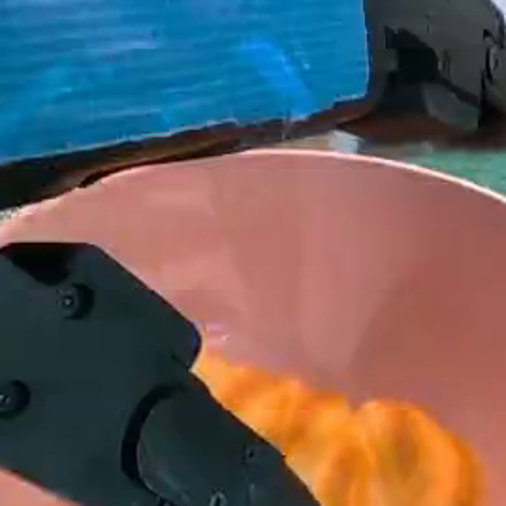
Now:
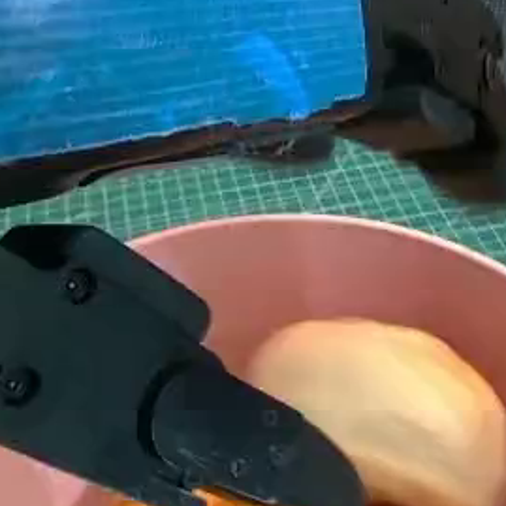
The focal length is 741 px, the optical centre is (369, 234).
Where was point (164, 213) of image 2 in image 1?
hidden
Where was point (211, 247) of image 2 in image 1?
[253, 179]
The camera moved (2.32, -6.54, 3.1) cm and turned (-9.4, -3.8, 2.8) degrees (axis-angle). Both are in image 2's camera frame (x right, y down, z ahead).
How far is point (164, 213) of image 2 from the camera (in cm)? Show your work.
In image 1: hidden, so can't triangulate
Estimated depth ≈ 37.7 cm
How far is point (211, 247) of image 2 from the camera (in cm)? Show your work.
In image 1: (253, 179)
Lens distortion: small
Without the rotation = (253, 179) rotated by (9.4, 3.8, -2.8) degrees = (295, 60)
Shift in y = 60 - 247 = -187 px
Pixels from centre = 60 - 234 = -174 px
Depth = (focal length × move down - pixels from centre × move ahead) / shift = (741 × (-6.54) - (-174) × 3.1) / (-187) = (-4846.14 - (-539.4)) / (-187) = -4306.74 / (-187) = 23.0 cm
